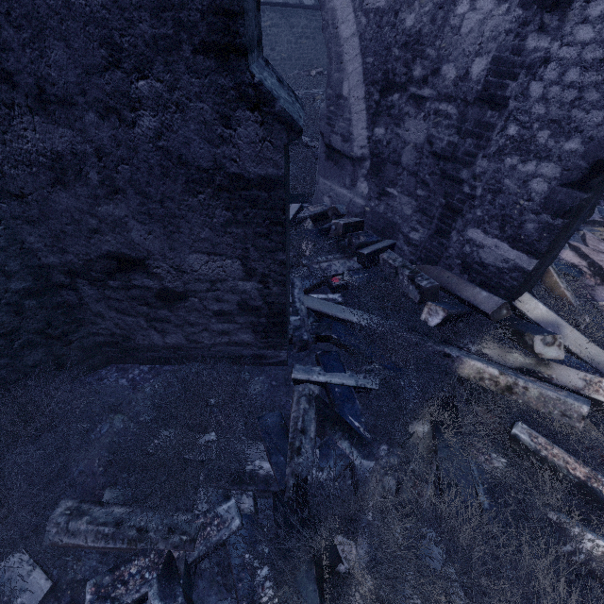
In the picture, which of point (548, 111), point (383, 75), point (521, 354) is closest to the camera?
point (548, 111)

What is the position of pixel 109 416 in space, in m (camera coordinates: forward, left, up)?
(2.54, 1.62, -0.97)

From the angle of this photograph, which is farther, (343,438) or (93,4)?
(343,438)

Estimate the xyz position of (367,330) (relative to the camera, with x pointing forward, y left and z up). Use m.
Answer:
(3.17, -0.69, -0.30)

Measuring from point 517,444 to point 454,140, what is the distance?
2.81 m

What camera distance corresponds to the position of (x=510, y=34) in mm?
2379

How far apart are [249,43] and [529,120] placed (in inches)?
93.8

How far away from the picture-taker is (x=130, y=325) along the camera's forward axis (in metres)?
2.57

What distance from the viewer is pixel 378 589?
175cm

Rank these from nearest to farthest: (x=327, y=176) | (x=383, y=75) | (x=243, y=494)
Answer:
(x=243, y=494), (x=383, y=75), (x=327, y=176)

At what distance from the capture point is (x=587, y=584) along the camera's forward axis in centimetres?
179

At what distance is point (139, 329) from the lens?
2611mm

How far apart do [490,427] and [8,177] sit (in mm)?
3780

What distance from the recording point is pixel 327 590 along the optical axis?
178 cm

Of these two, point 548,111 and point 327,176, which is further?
point 327,176

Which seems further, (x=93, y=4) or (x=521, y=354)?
(x=521, y=354)

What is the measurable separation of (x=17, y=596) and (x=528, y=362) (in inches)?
155

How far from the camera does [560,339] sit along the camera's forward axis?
98.0 inches

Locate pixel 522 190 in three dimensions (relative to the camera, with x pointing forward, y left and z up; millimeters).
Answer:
(2682, -1957, 993)

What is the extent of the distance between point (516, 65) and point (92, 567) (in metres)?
4.69

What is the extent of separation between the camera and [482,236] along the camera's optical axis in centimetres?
313

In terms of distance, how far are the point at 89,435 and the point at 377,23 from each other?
15.7 feet

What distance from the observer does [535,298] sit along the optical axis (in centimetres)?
325
